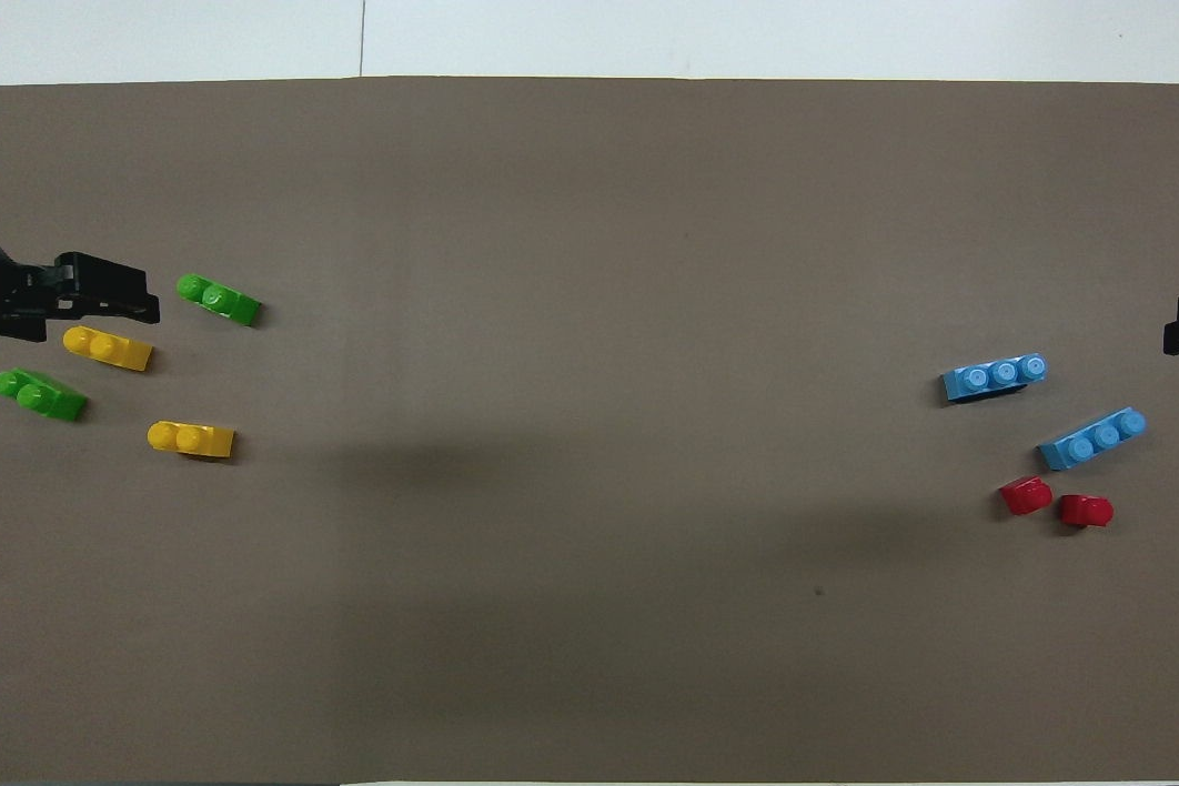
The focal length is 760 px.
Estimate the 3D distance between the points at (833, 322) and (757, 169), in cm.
20.0
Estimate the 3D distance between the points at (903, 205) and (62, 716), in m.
1.081
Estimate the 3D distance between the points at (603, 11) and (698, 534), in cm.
63.1
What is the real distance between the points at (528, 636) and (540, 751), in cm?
11.9
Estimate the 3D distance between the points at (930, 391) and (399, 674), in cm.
66.1
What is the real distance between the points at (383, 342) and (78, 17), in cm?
56.2
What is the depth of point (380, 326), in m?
0.867
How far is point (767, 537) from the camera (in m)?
0.841
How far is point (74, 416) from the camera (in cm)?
85.1
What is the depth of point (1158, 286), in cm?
87.7
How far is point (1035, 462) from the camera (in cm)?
84.6
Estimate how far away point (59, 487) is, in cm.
84.9
